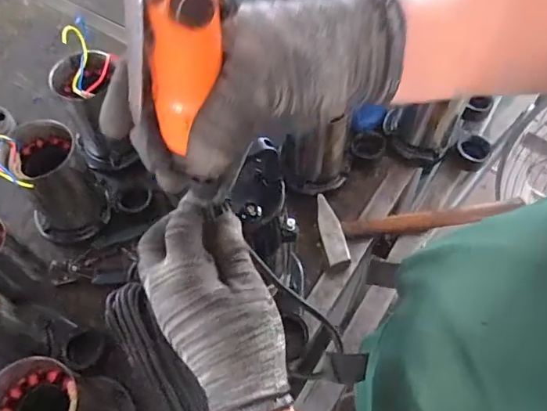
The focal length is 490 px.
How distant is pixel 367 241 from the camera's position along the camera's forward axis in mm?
720

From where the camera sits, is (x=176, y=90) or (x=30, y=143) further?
(x=30, y=143)

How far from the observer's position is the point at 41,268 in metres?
0.682

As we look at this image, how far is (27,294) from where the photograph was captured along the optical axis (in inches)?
26.25

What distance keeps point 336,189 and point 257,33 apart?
52.0 centimetres

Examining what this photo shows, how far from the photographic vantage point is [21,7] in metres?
1.007

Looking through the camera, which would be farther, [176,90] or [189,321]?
[189,321]

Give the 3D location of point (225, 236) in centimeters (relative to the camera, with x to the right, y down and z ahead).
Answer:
(-3.5, 2.2, 35.8)

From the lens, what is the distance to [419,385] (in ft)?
1.048

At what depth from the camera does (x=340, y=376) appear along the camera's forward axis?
0.441 metres

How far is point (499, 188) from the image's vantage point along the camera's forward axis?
1030 millimetres

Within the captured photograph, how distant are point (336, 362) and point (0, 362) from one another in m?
0.387

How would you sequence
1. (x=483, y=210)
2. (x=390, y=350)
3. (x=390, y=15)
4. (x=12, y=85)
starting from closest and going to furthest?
(x=390, y=15)
(x=390, y=350)
(x=483, y=210)
(x=12, y=85)

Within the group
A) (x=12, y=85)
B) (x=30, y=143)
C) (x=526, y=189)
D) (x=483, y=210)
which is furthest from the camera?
(x=526, y=189)

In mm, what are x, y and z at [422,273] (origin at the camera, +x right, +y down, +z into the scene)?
(119, 54, 388)

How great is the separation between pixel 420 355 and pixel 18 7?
1.058 m

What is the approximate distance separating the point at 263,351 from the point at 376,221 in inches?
17.23

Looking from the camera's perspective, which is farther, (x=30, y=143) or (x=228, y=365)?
(x=30, y=143)

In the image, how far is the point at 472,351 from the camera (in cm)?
29.1

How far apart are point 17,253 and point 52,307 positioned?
90 mm

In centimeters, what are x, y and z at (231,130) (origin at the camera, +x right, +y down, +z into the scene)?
(-2.1, -3.8, 24.6)

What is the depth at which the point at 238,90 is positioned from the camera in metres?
0.242

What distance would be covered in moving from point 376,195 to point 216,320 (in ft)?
1.611
